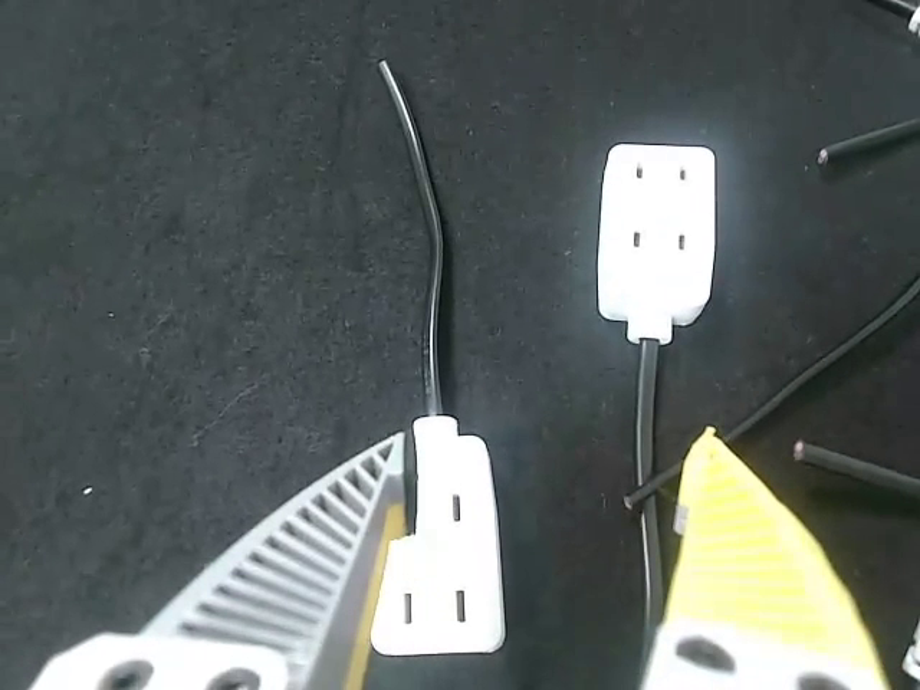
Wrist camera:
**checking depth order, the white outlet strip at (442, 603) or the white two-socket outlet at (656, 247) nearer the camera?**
Going with the white outlet strip.

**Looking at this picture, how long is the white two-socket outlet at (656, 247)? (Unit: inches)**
About 2.1 inches, I think.

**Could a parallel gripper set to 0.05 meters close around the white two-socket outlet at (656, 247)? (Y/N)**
Y.

